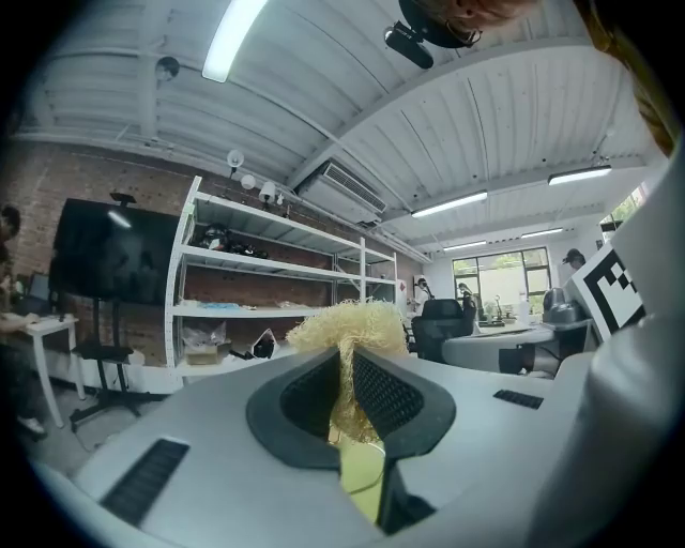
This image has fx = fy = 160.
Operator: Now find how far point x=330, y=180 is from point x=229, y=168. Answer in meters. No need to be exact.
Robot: Best guess: 1.28 meters.
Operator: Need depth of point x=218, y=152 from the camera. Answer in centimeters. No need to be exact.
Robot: The camera is 152 centimeters from point x=218, y=152.
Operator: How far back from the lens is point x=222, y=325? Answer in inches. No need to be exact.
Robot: Point x=222, y=325 sits about 42 inches away.
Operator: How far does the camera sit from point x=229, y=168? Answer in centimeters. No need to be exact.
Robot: Approximately 152 centimeters.
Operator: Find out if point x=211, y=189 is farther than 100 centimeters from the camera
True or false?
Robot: True.
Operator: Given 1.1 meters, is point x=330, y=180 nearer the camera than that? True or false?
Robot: False.
